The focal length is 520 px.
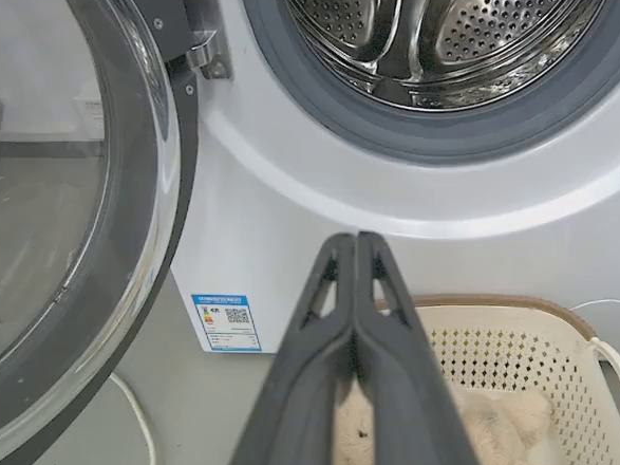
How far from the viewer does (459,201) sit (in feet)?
1.669

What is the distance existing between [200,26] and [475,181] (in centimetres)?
28.5

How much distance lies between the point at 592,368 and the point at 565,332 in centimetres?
4.7

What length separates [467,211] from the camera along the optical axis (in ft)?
1.687

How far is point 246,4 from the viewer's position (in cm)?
42.5

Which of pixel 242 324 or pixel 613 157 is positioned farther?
pixel 242 324

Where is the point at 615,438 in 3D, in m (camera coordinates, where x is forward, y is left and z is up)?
(0.445, -0.278, -0.189)

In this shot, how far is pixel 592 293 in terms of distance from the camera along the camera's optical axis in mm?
540

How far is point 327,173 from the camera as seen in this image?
51.8 centimetres

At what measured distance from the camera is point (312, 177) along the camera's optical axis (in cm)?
52.2

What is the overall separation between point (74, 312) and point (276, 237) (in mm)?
241

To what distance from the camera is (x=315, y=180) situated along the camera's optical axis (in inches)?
20.64

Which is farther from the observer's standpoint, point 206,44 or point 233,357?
point 233,357

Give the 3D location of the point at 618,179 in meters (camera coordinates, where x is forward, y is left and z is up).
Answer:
(0.453, -0.288, 0.050)

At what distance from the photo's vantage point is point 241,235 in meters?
0.562

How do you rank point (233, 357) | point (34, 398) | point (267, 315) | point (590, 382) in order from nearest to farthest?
point (34, 398) < point (590, 382) < point (267, 315) < point (233, 357)

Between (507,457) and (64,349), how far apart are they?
385 mm

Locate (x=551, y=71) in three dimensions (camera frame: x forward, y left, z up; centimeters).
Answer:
(42.4, -20.9, 14.0)

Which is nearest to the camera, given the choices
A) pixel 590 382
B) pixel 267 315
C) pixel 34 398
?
pixel 34 398

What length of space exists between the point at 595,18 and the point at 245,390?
22.73 inches

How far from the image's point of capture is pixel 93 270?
0.363 meters

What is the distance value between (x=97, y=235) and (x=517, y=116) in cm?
35.8

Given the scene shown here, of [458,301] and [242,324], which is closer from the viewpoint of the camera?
[458,301]
